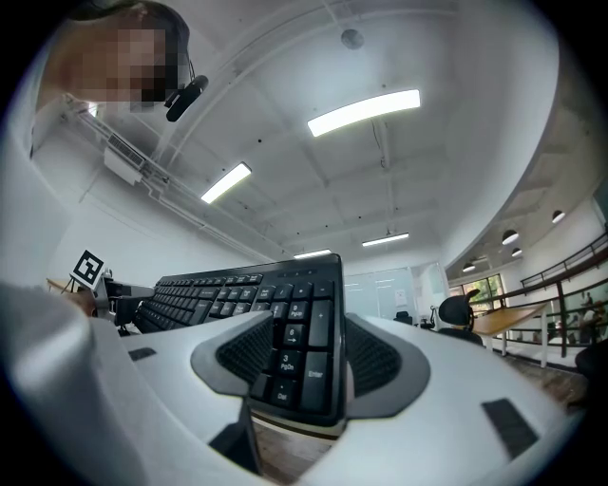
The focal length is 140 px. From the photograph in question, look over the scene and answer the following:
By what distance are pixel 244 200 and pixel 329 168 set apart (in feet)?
7.350

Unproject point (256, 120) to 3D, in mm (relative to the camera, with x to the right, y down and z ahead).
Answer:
(-763, -1838, 1698)

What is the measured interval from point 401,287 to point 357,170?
2.837 m

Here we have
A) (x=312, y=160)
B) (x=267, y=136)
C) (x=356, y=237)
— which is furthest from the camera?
(x=356, y=237)

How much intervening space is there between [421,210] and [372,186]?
1526 millimetres

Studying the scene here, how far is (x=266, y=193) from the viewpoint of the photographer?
3242 mm

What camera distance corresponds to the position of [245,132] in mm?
1865

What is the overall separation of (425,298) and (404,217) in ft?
6.779

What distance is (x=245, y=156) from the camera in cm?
229.3

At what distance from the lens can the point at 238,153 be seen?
7.282ft

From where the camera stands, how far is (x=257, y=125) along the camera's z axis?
5.875 feet

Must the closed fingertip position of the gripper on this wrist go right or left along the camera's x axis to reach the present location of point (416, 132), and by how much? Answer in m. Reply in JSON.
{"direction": "right", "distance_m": 1.884}

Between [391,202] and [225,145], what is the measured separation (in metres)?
3.826

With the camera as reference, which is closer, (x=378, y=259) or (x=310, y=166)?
(x=310, y=166)

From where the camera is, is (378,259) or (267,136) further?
(378,259)

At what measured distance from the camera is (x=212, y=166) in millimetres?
2374

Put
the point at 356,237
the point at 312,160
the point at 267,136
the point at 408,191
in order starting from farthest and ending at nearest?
1. the point at 356,237
2. the point at 408,191
3. the point at 312,160
4. the point at 267,136

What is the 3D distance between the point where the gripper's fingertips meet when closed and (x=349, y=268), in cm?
400.5

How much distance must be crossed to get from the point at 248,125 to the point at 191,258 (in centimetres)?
272.8

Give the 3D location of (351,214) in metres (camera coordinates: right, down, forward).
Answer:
(1.292, -0.789, 3.978)

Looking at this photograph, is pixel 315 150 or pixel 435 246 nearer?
pixel 315 150

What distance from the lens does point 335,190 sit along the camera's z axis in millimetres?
3162

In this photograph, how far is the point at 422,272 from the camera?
9.479ft

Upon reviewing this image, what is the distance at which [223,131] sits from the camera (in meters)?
1.771

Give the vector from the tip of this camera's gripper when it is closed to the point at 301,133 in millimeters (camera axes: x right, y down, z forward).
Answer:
(-79, -1805, 1869)

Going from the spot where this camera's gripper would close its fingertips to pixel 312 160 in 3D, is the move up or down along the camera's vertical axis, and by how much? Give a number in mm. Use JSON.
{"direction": "up", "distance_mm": 1591}

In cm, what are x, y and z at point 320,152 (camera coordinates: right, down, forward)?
(24.5, -162.0, 232.3)
